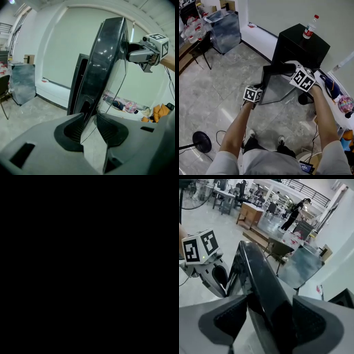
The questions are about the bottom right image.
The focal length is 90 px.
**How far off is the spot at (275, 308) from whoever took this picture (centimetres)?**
10.5 centimetres

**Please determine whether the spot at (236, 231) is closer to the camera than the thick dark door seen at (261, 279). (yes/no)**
no

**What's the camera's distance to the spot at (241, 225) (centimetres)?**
263.7 centimetres

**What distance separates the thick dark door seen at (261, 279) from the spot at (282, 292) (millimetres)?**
34 millimetres

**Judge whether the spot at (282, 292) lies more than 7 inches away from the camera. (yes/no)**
no

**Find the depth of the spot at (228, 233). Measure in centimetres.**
209.7 centimetres

